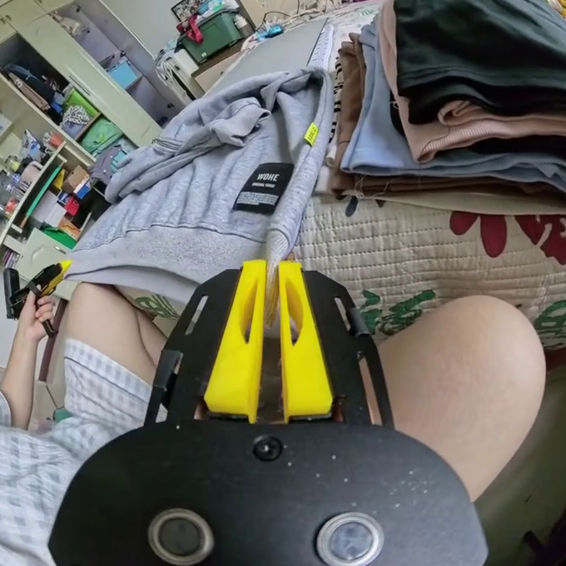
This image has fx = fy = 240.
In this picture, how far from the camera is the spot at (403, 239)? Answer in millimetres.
250 millimetres
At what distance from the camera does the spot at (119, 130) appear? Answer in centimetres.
189 centimetres
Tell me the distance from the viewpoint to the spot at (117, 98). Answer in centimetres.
175 centimetres
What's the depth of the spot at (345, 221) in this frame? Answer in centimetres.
27 centimetres
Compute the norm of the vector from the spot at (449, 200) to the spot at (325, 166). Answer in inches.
6 inches
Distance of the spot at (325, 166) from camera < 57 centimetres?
yes
